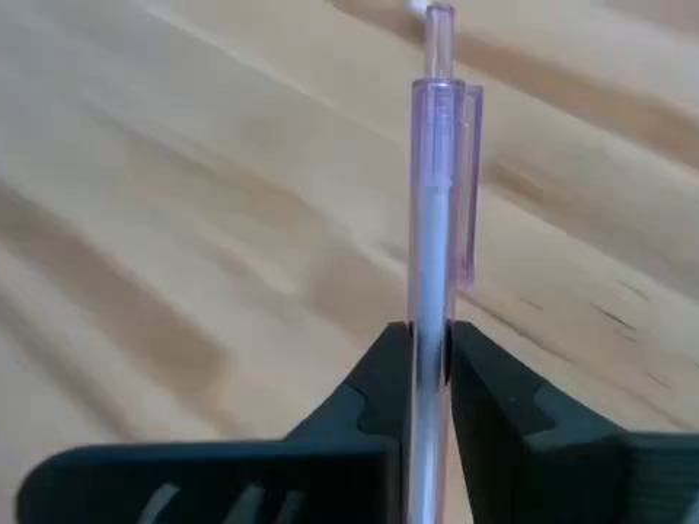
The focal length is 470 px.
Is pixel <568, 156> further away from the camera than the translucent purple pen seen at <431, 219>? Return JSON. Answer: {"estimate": true}
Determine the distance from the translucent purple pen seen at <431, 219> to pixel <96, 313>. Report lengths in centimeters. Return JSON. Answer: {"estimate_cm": 25.6}
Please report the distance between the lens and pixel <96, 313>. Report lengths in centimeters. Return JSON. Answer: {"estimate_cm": 29.4}
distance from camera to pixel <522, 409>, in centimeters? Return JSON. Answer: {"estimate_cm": 6.5}
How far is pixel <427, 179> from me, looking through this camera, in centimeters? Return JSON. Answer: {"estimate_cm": 10.5}
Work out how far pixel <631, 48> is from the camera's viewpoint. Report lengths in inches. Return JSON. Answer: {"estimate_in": 7.1}
